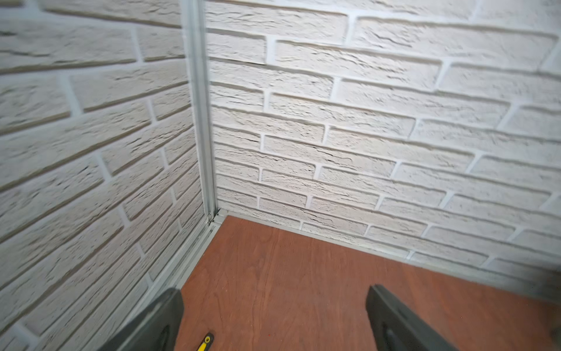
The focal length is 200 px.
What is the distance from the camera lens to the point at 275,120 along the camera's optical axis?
45.9 centimetres

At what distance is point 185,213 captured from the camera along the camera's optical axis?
525 millimetres

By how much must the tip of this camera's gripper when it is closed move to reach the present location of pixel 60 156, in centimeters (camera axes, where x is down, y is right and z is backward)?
(-7.4, -25.8, -13.8)

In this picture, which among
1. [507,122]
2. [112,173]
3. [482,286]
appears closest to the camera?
[112,173]

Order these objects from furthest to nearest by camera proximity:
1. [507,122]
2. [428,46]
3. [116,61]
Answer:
[507,122], [428,46], [116,61]

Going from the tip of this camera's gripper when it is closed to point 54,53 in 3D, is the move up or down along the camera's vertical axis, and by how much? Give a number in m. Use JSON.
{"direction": "up", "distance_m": 0.174}

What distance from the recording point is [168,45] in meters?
0.348

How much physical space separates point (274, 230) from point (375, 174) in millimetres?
303

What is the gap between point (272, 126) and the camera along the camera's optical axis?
46.8 centimetres

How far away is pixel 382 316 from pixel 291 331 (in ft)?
1.204

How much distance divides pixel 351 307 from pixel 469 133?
15.80 inches

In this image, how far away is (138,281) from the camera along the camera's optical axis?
1.324 ft

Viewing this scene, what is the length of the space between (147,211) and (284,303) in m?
0.330

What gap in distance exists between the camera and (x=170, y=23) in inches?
13.49

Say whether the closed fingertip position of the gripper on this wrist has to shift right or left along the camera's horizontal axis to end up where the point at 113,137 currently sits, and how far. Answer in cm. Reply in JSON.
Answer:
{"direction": "left", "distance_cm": 24.2}

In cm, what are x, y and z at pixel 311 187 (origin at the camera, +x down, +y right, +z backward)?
(2.6, 9.2, -53.1)

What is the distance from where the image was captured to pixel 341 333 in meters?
0.376

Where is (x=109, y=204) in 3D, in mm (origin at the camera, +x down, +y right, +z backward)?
(40, -264, -308)

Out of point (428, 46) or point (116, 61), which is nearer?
point (116, 61)

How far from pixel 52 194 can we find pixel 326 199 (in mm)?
505

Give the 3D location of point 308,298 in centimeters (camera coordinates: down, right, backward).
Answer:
(24.5, 6.8, -42.5)

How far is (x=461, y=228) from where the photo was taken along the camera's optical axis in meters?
0.489

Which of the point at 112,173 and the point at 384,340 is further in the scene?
the point at 112,173

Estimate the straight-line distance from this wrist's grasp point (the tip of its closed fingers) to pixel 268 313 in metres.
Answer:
0.365

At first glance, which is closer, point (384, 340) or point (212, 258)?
point (384, 340)

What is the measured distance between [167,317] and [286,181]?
470 mm

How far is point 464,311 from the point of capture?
16.78 inches
